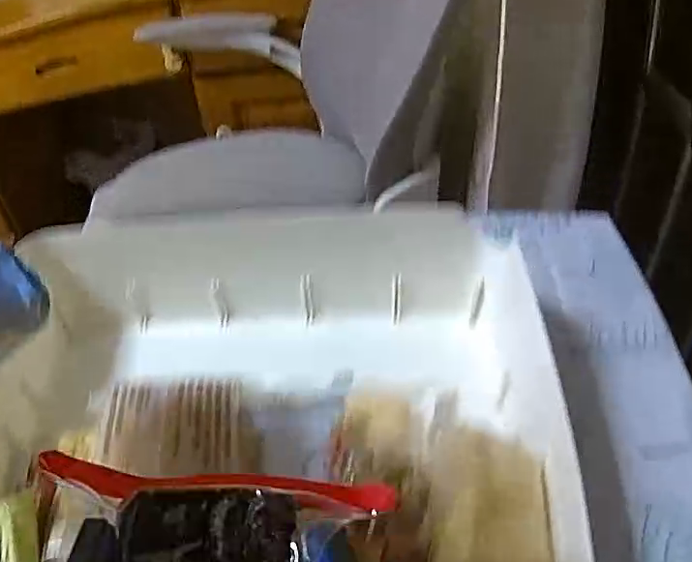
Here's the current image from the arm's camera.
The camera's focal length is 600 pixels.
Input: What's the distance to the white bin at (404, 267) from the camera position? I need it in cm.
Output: 38.4 centimetres
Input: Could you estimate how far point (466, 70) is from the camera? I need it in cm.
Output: 53.6 centimetres
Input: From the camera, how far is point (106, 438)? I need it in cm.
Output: 26.6 centimetres
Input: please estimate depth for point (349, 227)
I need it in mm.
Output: 363 millimetres
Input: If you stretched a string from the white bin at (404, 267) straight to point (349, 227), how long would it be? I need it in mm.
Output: 47 millimetres
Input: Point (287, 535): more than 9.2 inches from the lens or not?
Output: No
